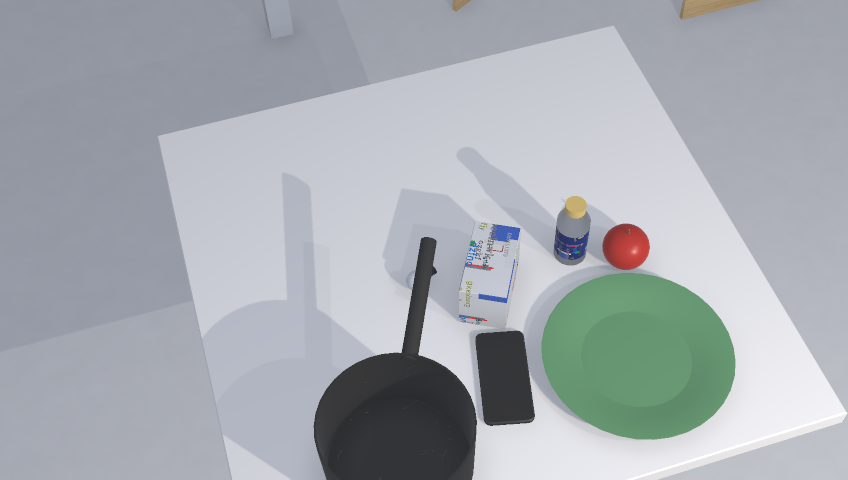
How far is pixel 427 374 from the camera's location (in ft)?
4.63

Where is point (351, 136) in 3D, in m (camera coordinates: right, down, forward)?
(-0.118, -0.168, 1.765)

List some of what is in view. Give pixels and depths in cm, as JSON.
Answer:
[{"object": "plate", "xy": [638, 356], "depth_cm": 150.3}, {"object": "bottle", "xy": [572, 232], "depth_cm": 153.7}]

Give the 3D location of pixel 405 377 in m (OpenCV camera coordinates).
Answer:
(-0.024, 0.181, 1.433)

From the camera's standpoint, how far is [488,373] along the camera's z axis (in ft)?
4.89

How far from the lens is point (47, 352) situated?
8.259 feet

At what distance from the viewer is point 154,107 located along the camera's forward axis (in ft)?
9.73

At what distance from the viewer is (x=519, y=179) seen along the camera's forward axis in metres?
1.70

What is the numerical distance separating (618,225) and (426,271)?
0.32 m

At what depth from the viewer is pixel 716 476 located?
228.6 centimetres

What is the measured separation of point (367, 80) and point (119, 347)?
1.00 m

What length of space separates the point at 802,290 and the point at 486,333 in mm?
1299

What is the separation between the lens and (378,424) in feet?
4.77

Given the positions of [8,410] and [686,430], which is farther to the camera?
[8,410]

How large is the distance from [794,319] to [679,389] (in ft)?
3.78

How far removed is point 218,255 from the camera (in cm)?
163.3

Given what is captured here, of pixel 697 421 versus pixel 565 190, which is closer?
pixel 697 421
